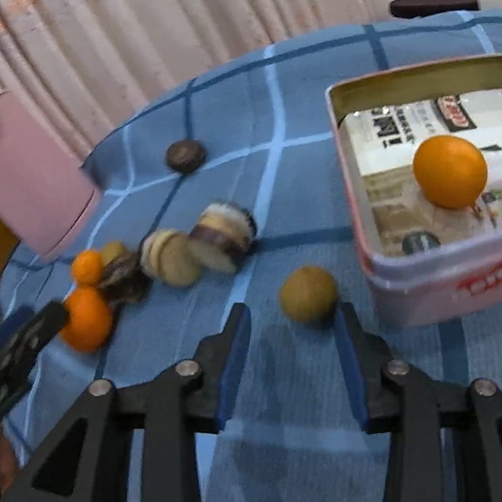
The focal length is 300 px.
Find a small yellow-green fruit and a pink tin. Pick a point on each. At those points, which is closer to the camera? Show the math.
Small yellow-green fruit: at (308, 294), depth ≈ 12.0 cm
Pink tin: at (463, 276), depth ≈ 8.4 cm
Compare the depths: 8.4 < 12.0
Closer: pink tin
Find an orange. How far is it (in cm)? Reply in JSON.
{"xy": [450, 169], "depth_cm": 12.4}
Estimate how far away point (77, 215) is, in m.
0.312
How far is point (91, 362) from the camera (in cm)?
16.4
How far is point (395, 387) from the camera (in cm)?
6.9
